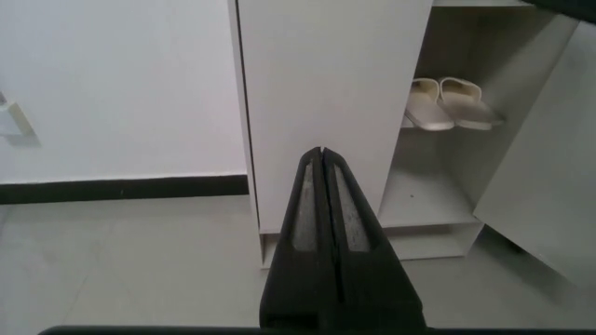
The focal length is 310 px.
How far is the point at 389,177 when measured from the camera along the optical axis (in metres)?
0.722

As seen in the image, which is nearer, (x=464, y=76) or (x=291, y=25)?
(x=291, y=25)

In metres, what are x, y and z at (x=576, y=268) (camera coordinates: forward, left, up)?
(0.504, -0.465, -0.161)

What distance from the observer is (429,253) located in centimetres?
71.0

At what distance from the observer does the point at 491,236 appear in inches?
30.43

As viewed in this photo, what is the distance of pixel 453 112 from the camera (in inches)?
21.36

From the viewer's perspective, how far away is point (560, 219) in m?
0.498

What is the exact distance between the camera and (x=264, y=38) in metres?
0.358

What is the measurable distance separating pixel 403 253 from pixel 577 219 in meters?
0.319

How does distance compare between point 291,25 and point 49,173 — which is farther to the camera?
point 49,173

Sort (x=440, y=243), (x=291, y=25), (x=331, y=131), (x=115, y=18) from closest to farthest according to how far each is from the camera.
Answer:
(x=291, y=25) < (x=331, y=131) < (x=115, y=18) < (x=440, y=243)

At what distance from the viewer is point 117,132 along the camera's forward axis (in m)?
0.720

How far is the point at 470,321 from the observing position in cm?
60.6

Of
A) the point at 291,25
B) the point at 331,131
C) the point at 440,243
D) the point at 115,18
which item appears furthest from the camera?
the point at 440,243

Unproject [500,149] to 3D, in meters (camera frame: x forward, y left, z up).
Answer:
(0.564, -0.379, 0.041)

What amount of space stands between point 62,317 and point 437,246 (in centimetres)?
81.2

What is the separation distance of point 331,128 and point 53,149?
698 mm

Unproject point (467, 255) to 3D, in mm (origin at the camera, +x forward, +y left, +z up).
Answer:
(724, -407, -200)

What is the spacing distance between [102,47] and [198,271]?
0.503m

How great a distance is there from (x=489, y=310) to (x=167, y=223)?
0.759 meters

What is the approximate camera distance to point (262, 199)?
52.0cm

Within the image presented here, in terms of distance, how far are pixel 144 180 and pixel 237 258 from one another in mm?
330

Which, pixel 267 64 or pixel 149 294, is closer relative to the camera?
pixel 267 64
